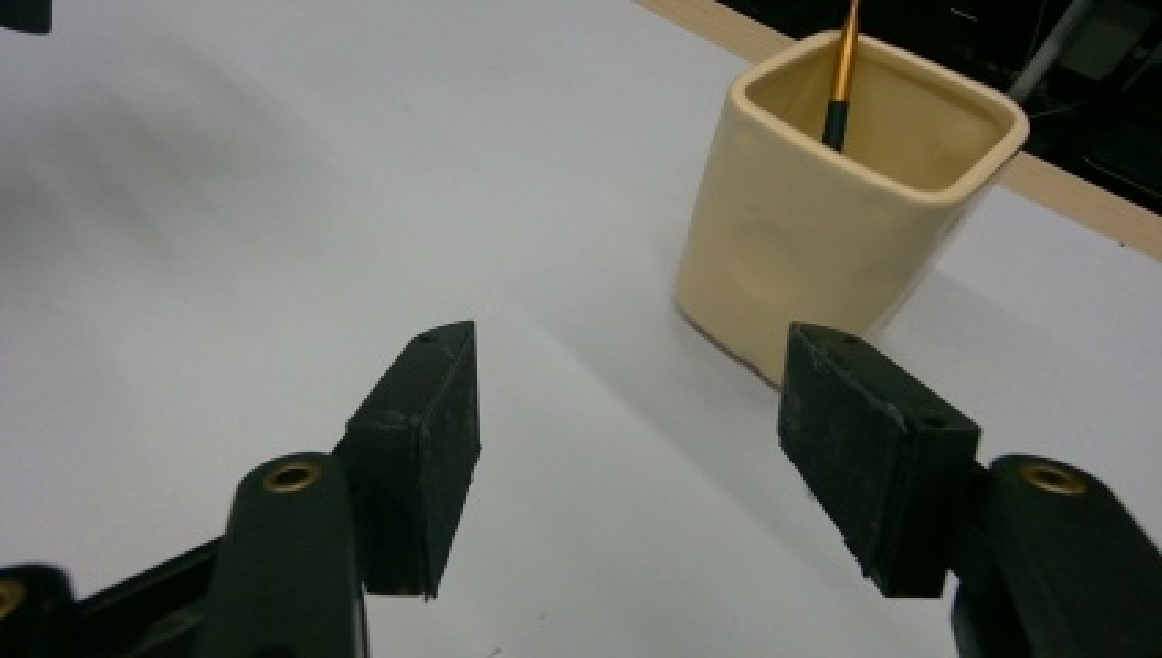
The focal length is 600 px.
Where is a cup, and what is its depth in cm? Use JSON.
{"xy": [820, 223], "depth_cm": 19.0}
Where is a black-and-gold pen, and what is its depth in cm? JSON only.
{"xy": [845, 58], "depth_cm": 22.4}
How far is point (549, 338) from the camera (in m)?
0.266
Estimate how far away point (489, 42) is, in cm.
42.6
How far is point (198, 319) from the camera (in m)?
0.259
